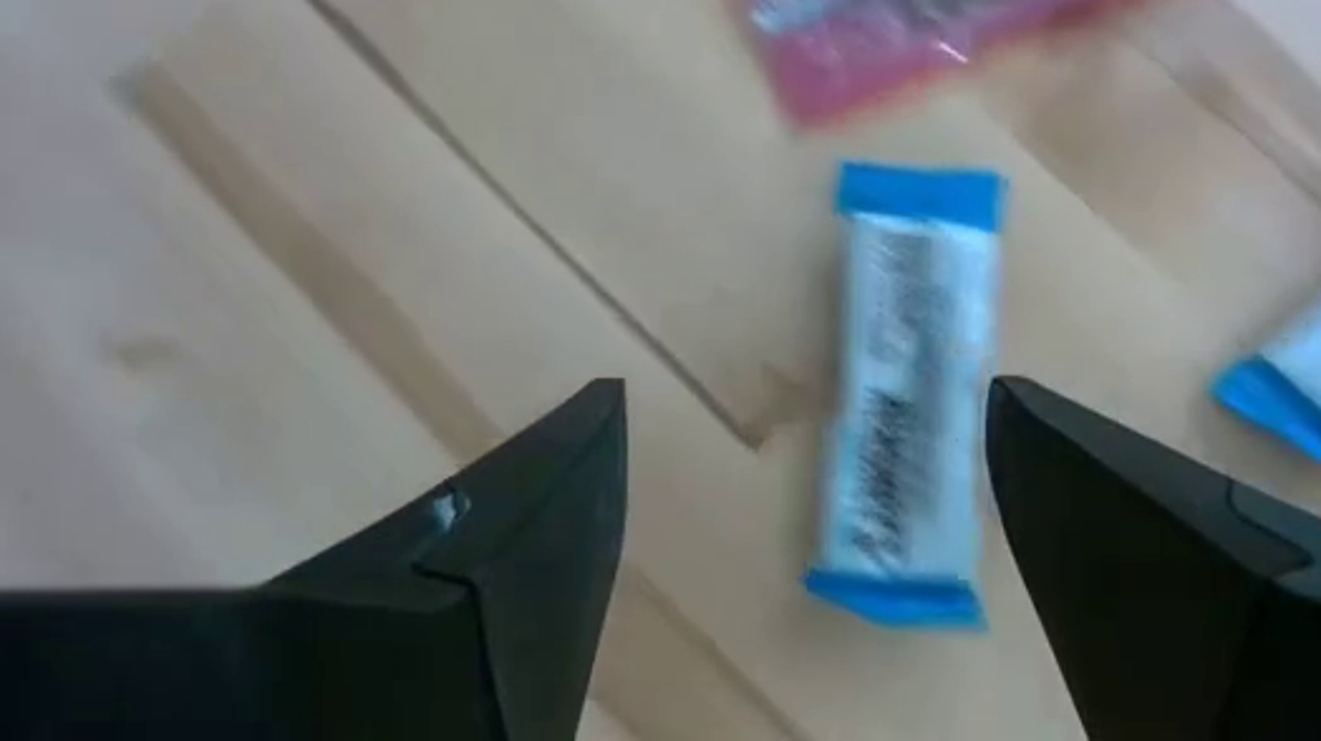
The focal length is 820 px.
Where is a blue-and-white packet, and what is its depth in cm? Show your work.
Pixel: (898, 550)
Edges: (893, 623), (917, 170)
Span in pixels = √((917 − 893)² + (623 − 170)²) = 454 px
Real span ≈ 8.8 cm
Depth = focal length × real span / span in pixels = 820 × 8.8 / 454 = 15.9 cm
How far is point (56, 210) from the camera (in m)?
0.175
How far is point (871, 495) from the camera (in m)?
0.157
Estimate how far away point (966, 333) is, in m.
0.156
